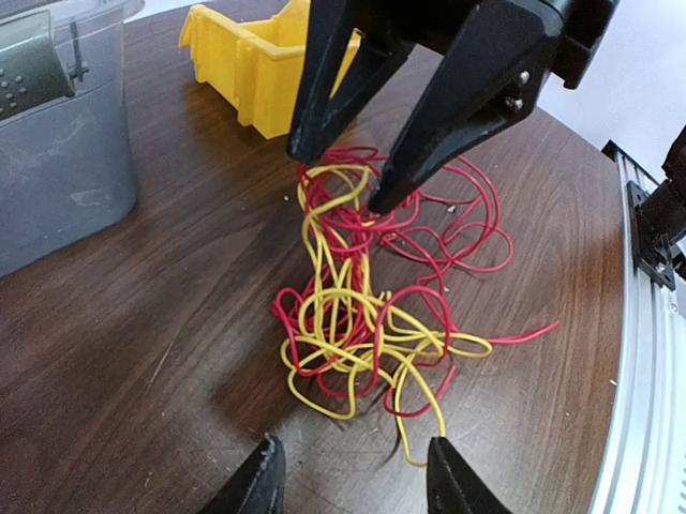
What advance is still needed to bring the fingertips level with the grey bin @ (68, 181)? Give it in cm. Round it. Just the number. 8
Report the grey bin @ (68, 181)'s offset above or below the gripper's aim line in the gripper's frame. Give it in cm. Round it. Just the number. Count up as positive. 7
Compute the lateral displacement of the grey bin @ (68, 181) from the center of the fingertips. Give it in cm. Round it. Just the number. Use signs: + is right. -14
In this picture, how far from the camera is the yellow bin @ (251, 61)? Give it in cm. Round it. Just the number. 22
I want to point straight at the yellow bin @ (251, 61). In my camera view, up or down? up
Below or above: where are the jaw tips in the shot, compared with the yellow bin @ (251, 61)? below
